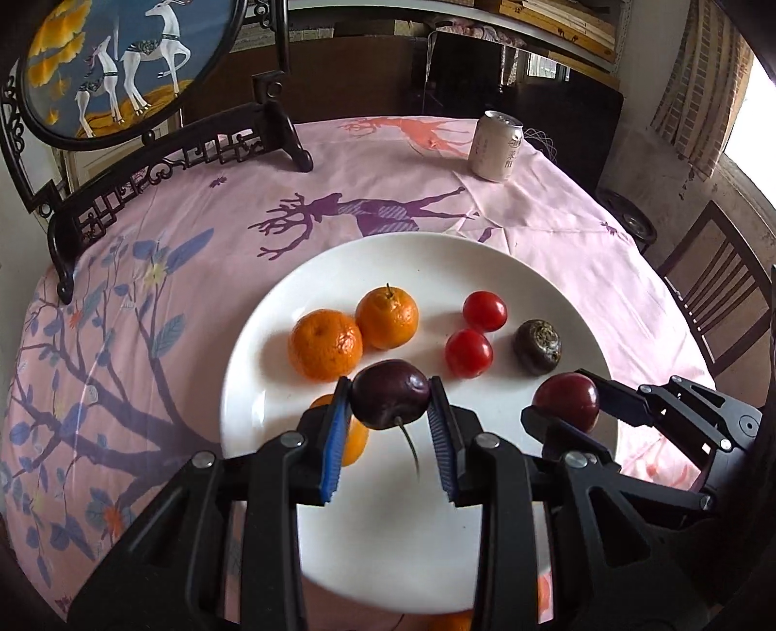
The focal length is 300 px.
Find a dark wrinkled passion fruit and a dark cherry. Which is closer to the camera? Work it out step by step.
Dark wrinkled passion fruit: at (537, 346), depth ≈ 18.6 cm
Dark cherry: at (391, 399), depth ≈ 10.4 cm
Comparison: 10.4 < 18.6
Closer: dark cherry
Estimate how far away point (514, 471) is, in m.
0.063
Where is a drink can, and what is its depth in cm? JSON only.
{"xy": [496, 146], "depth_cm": 32.5}
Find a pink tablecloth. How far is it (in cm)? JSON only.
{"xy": [388, 194], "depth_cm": 32.0}
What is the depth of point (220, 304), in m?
0.216
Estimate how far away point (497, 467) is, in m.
0.065
